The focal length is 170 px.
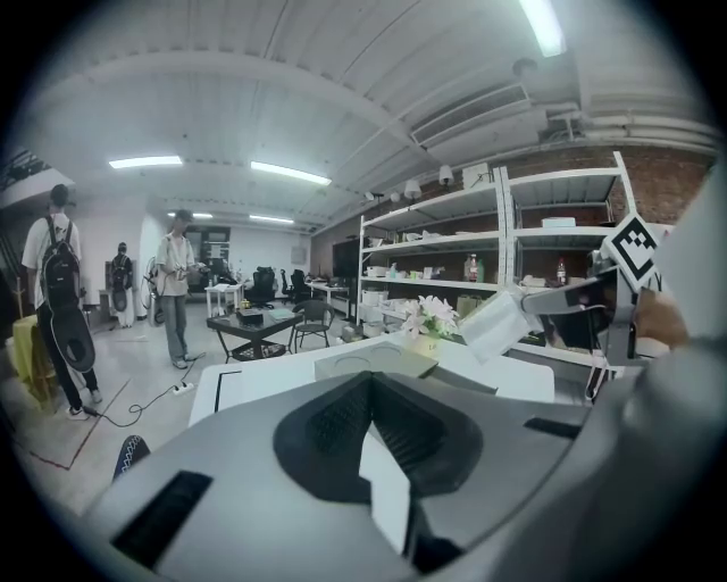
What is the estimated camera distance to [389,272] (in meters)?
2.264

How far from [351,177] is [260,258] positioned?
4.136m

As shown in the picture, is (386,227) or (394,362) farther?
(386,227)

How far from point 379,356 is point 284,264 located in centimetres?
597.9

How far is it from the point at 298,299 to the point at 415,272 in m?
2.902

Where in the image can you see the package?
(494, 326)

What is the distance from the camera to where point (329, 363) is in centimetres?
36.8

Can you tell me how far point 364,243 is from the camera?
2757mm

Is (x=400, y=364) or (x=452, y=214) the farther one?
(x=452, y=214)

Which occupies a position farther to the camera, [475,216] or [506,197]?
[475,216]

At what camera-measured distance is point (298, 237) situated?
569.1 cm

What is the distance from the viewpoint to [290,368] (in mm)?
412

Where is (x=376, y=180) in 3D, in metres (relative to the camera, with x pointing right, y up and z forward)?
(0.190, 2.178, 3.023)

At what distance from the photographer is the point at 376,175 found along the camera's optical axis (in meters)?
2.873

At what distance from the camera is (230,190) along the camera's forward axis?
9.631 feet

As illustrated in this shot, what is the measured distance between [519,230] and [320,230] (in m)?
5.473

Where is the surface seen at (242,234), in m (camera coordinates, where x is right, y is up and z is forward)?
(-4.235, 1.927, 4.962)

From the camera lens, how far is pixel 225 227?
186.38 inches
